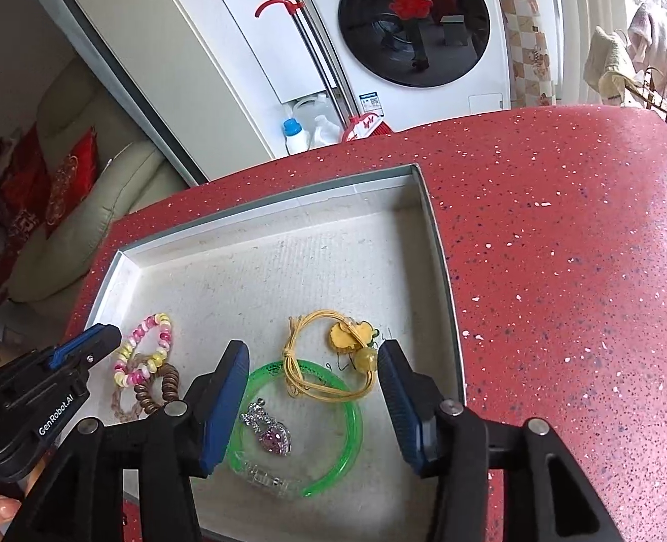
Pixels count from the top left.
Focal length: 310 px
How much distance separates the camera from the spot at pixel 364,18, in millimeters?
733

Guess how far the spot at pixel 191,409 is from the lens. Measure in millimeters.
74

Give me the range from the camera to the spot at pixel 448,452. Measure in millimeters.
65

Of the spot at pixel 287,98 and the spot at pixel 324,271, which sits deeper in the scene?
spot at pixel 287,98

